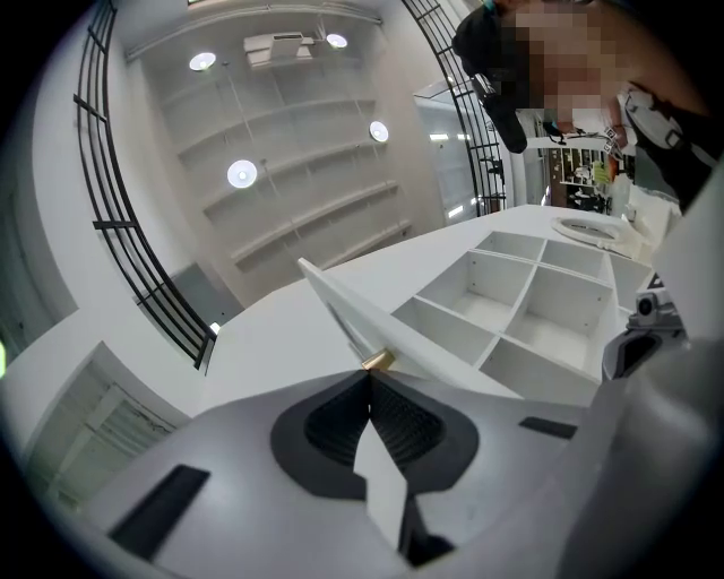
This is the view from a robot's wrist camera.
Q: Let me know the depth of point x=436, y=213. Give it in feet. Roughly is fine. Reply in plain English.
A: 16 ft or so.
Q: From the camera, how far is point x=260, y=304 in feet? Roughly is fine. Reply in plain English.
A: Somewhere near 6 ft.
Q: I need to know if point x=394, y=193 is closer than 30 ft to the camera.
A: yes
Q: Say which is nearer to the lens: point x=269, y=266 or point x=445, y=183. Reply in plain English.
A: Point x=269, y=266 is in front.
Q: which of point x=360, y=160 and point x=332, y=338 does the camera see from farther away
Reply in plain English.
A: Point x=360, y=160 is further.
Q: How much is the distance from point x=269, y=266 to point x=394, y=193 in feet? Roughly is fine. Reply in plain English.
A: 14 ft
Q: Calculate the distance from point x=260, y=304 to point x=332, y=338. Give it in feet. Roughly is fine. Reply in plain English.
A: Best guess: 4 ft.
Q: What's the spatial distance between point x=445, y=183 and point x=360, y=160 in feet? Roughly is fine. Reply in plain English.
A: Somewhere around 9 ft.
